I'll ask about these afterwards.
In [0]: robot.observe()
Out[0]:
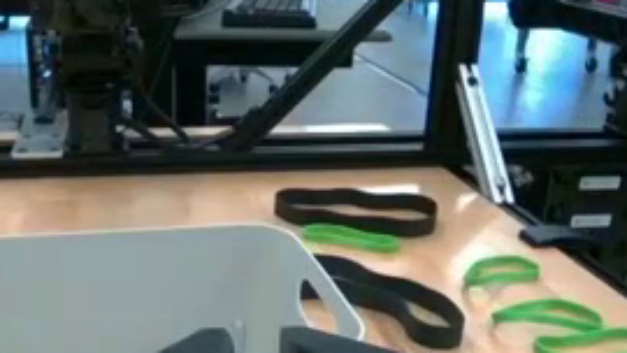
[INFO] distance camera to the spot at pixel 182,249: 396 mm
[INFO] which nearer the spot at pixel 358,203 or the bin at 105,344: the bin at 105,344
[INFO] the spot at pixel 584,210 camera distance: 849 mm
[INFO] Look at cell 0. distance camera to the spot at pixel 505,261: 579 mm
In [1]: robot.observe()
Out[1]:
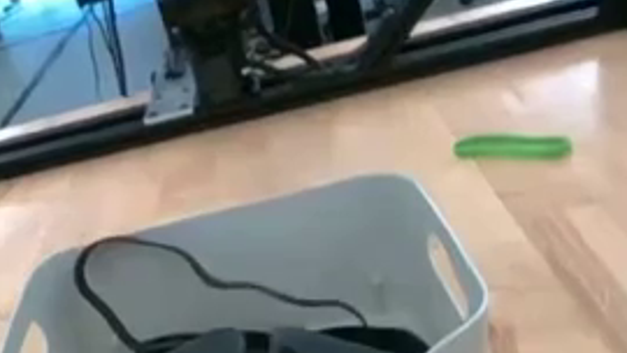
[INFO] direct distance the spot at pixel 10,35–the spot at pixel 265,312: 4556 mm
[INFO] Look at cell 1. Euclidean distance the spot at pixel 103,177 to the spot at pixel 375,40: 272 mm
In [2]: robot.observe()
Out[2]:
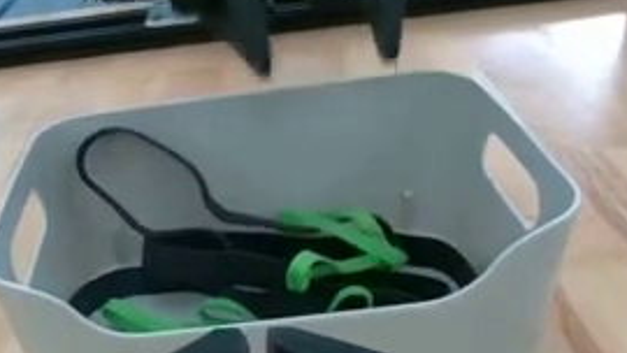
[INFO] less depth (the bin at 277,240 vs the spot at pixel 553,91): the bin at 277,240
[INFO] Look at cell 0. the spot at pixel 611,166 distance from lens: 843 mm
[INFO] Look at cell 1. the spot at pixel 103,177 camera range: 647 mm
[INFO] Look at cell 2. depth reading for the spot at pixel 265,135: 345 mm
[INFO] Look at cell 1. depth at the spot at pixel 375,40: 702 mm
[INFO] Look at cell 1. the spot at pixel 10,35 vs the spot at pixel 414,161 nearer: the spot at pixel 414,161
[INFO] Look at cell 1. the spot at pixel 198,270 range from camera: 376 mm
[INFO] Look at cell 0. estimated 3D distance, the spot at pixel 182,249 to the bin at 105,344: 67 mm
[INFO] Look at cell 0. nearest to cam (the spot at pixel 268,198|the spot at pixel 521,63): the spot at pixel 268,198
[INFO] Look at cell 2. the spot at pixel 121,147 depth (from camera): 334 mm
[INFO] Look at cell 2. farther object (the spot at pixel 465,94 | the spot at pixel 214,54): the spot at pixel 214,54
